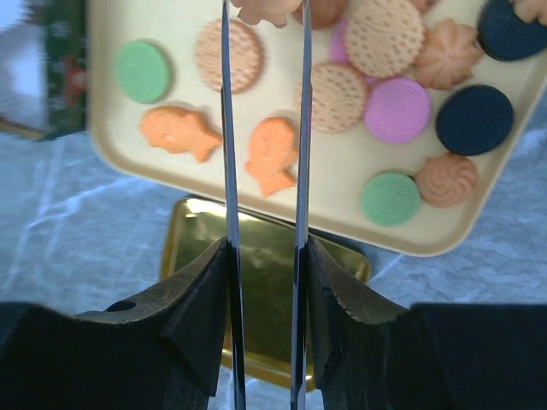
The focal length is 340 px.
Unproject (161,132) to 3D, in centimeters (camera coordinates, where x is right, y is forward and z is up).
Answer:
(-9.0, 25.5, 5.4)

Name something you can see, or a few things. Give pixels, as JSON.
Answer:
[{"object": "pale orange cookie", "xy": [267, 10]}]

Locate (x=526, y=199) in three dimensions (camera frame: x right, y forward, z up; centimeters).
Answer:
(18.2, 24.5, 0.3)

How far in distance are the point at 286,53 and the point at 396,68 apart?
0.075m

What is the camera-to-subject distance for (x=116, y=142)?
0.280m

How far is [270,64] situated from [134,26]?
104 millimetres

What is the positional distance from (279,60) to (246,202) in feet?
0.364

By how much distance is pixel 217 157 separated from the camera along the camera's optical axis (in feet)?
0.889

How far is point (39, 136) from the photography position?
23.9cm

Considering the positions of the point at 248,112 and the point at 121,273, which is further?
the point at 121,273

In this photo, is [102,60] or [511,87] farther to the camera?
[102,60]

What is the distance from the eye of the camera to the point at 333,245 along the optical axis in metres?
0.281

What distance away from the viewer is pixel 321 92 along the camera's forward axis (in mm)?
225

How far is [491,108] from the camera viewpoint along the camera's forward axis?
0.699 ft

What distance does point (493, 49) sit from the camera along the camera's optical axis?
20.1cm

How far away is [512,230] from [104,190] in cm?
34.4

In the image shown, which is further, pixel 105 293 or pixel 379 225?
pixel 105 293

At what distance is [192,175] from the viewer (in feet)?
0.920
